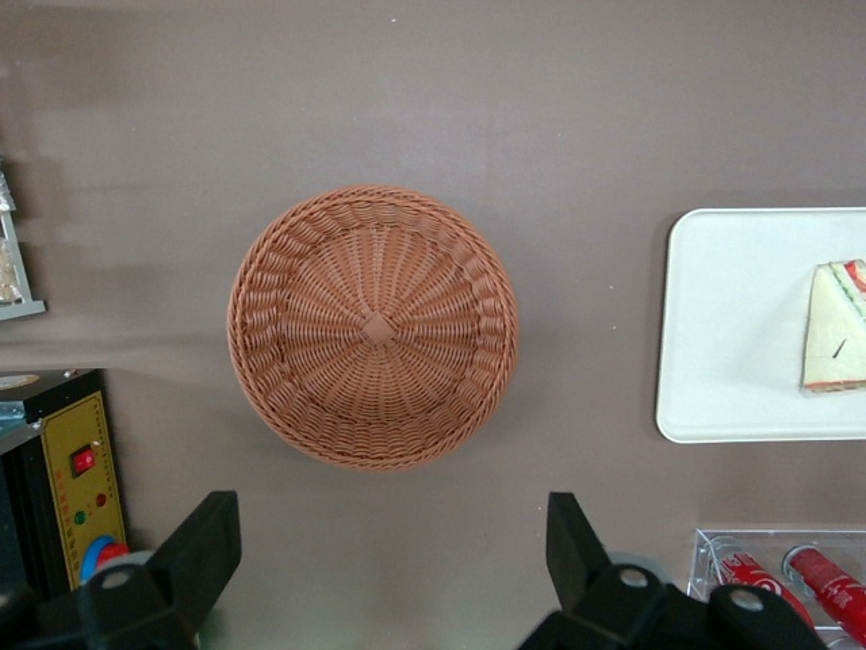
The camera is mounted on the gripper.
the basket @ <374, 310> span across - 28.9 centimeters
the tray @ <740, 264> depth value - 57.6 centimeters
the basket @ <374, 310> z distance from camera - 57.3 centimeters
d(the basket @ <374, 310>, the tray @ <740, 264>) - 40.7 centimeters
